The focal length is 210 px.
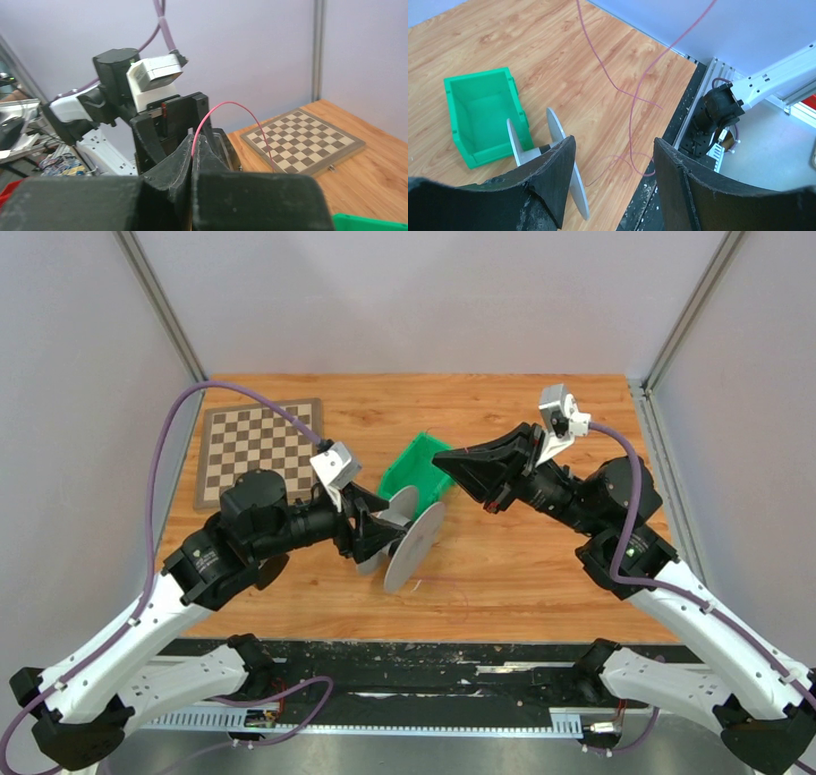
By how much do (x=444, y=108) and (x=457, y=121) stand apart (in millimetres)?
126

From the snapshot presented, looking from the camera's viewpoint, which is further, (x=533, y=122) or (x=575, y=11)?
(x=575, y=11)

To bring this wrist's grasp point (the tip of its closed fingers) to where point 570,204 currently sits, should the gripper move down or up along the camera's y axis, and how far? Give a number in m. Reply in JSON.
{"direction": "down", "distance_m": 0.160}

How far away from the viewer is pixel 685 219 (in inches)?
3.21

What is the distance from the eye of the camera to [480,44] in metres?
0.558

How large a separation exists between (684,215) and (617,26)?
0.733 m

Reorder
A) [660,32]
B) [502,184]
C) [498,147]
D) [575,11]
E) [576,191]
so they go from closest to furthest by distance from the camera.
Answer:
[502,184], [576,191], [498,147], [575,11], [660,32]

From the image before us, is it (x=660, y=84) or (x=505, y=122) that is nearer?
(x=505, y=122)

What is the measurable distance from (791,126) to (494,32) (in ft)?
3.177

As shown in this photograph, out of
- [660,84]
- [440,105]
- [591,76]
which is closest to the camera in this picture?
[440,105]

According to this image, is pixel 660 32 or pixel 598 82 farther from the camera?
pixel 660 32

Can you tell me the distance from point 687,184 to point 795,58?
1.562 ft

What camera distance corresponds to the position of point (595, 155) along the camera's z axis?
0.483 meters

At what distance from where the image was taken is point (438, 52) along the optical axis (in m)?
0.518

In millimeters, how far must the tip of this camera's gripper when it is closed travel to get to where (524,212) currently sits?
88

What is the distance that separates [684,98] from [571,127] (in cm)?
35.9

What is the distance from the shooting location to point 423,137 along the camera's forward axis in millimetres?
419

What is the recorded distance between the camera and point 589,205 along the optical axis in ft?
1.407

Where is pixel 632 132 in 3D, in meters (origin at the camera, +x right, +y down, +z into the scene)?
(0.044, 0.037, 0.535)

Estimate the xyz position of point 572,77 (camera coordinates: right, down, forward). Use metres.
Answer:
(-0.121, -0.111, 0.574)

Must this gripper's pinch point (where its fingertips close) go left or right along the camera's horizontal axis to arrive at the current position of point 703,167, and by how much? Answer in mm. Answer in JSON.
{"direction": "right", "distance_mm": 41}

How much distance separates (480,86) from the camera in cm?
45.0

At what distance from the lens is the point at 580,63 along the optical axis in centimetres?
60.4

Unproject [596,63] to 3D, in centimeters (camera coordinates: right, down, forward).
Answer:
(-5.6, -16.1, 62.0)

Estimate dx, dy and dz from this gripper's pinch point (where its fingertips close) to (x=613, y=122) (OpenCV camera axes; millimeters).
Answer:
(-5, -5, 386)

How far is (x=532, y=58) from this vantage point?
0.574 m

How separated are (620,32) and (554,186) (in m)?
0.697
